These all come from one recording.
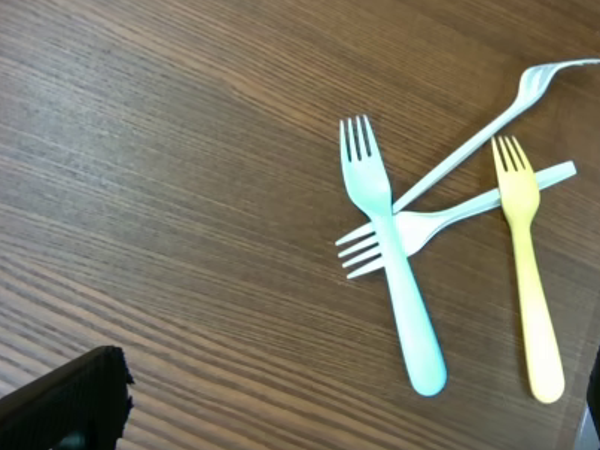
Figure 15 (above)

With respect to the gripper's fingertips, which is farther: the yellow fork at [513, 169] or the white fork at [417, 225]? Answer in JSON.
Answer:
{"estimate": "yellow fork"}
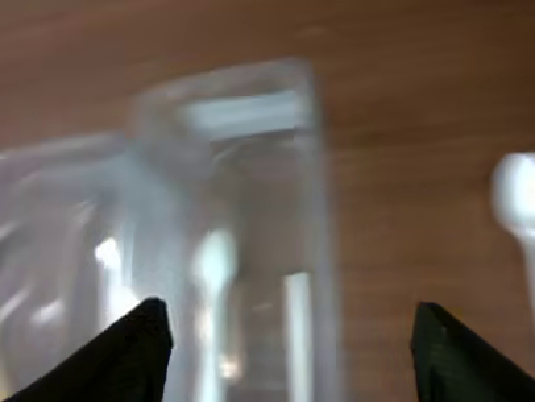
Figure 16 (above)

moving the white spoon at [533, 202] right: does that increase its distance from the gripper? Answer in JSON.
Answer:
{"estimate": true}
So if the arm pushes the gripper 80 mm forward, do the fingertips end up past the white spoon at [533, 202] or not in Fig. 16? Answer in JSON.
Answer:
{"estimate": false}
